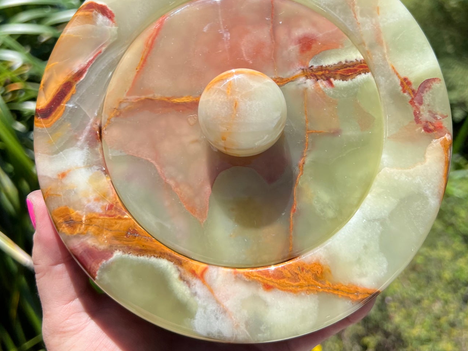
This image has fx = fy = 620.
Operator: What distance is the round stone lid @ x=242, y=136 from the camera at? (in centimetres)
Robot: 25.4 cm
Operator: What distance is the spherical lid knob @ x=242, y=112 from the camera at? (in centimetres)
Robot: 25.2 cm
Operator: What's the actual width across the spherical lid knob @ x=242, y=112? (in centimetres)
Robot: 3.7 cm
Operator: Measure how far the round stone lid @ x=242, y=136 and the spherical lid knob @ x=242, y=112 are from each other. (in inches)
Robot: 0.4 in
